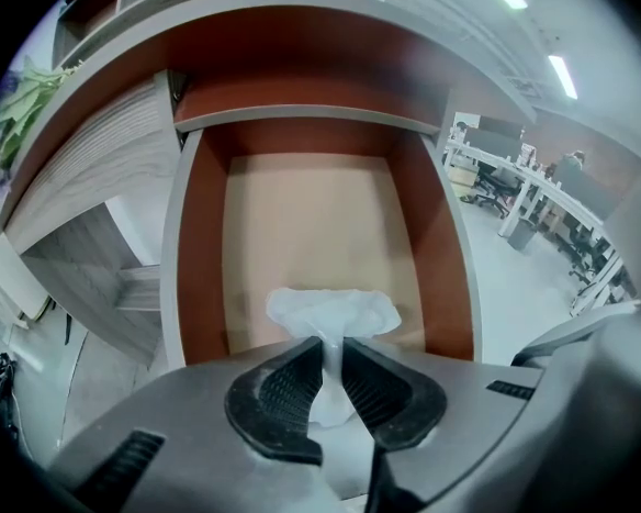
**For pixel (262, 133) and pixel (192, 260), how much farther from the camera is the first?**
38mm

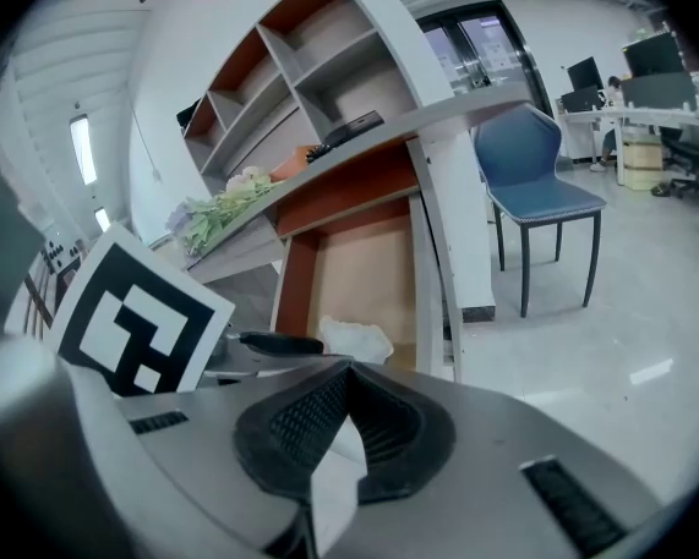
**For pixel (298, 295) and pixel (208, 382), how much farther from the camera is the first?**
200mm

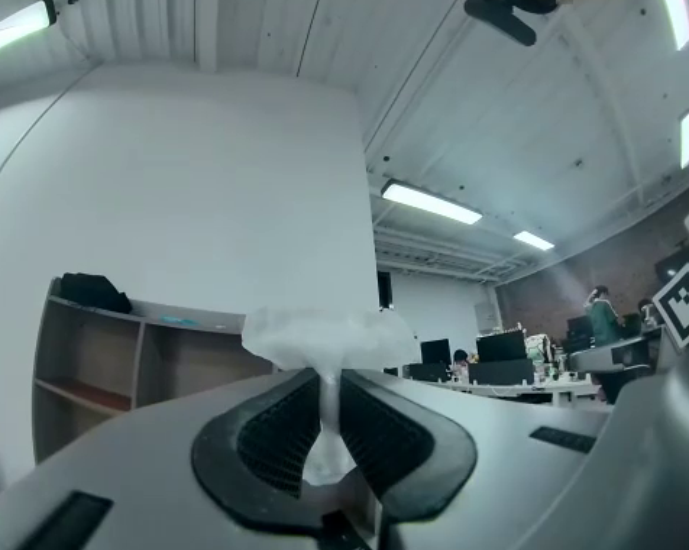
**For pixel (432, 297) and the tissue at (326, 339), how much farther from the camera is the first?**
4094mm

